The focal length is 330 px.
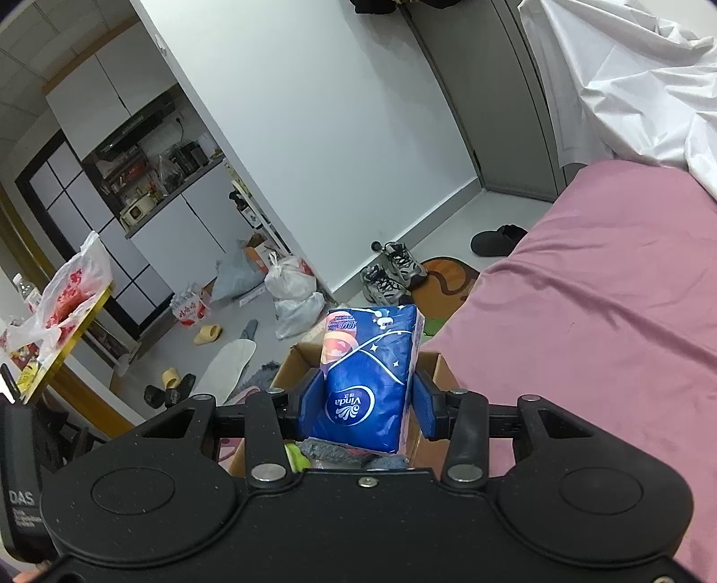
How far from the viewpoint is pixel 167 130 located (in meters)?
2.073

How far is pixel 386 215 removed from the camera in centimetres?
136.3

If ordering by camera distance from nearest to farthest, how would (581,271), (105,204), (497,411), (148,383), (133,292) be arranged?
(497,411) → (581,271) → (148,383) → (105,204) → (133,292)

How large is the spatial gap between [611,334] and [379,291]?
36.94 inches

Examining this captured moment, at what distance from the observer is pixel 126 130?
1.678 m

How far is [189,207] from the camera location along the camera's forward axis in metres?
1.982

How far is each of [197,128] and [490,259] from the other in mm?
2356

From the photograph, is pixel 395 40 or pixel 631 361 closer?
pixel 631 361

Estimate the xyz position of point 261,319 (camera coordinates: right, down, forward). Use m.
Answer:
(-0.526, 0.118, 1.596)

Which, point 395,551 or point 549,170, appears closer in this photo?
point 395,551

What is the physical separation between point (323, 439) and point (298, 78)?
122.9 cm

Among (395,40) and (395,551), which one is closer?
(395,551)

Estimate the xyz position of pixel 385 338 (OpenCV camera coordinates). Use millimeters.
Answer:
(7, 18, 140)

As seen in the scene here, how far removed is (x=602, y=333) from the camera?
0.266 meters

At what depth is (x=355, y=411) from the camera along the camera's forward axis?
0.424ft

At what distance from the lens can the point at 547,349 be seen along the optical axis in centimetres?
29.3

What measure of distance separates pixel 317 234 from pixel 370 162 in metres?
0.354

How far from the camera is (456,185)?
1.480 meters

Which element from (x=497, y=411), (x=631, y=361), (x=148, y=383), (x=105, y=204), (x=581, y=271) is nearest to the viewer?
(x=497, y=411)

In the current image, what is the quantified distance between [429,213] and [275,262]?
0.699m

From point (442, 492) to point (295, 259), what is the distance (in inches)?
52.15

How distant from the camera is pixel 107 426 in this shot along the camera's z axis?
594 mm

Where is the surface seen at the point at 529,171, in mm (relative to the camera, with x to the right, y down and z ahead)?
(683, -522, 1224)
